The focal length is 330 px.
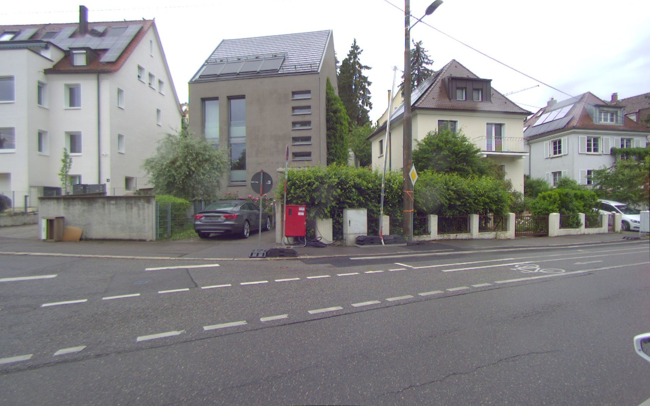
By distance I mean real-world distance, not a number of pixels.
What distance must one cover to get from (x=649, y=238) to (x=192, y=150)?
72.2 feet

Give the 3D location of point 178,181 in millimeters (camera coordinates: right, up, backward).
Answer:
(-6716, 1025, -15041)

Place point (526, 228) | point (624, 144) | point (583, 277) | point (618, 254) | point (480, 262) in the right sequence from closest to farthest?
point (583, 277), point (480, 262), point (618, 254), point (526, 228), point (624, 144)

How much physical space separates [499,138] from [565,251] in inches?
641

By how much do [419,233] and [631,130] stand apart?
33253mm

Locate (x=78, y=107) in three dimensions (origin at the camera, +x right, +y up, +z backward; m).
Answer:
(-16.36, 6.16, -21.89)

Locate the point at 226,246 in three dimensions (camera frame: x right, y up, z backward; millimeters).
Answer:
(-2983, -1168, -9828)

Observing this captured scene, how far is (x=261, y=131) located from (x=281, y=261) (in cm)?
1198

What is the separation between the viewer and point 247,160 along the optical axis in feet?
62.3

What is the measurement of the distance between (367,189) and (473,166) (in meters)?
9.18

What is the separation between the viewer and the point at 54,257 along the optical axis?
7.86 m

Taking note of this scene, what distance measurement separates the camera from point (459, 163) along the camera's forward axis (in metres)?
18.0

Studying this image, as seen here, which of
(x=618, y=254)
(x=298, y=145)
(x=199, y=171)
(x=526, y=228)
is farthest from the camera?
(x=526, y=228)

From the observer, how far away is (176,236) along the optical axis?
12262mm

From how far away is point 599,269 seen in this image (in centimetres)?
816

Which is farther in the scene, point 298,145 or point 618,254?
point 298,145

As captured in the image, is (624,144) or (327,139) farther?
(624,144)

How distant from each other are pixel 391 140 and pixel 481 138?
6942mm

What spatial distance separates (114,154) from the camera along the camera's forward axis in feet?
73.7

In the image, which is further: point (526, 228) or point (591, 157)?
point (591, 157)

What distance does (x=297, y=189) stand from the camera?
11373 millimetres

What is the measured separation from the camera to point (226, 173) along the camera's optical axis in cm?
1930

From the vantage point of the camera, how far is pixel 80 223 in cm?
1169
